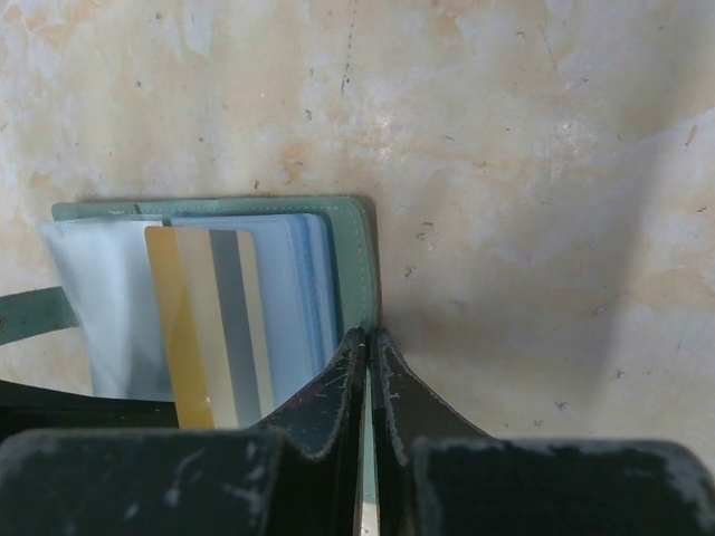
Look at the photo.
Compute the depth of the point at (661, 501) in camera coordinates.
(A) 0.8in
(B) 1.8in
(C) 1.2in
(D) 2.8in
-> (C)
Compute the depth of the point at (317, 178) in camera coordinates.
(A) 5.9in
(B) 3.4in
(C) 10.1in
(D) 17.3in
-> (A)
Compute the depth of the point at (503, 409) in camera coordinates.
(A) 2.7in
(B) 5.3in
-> (B)
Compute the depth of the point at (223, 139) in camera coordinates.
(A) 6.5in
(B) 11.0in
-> (A)
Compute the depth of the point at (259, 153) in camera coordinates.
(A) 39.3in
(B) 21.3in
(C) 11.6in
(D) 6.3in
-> (D)
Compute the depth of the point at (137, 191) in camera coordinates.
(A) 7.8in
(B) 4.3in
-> (A)
